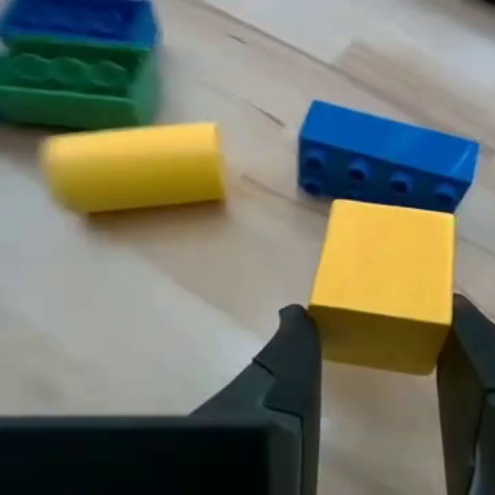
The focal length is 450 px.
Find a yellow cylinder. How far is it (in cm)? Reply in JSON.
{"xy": [135, 164], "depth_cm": 16.2}
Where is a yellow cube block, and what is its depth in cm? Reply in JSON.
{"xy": [382, 275], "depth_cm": 9.7}
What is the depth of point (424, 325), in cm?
9.2
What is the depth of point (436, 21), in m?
0.240
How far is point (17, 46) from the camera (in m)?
0.191
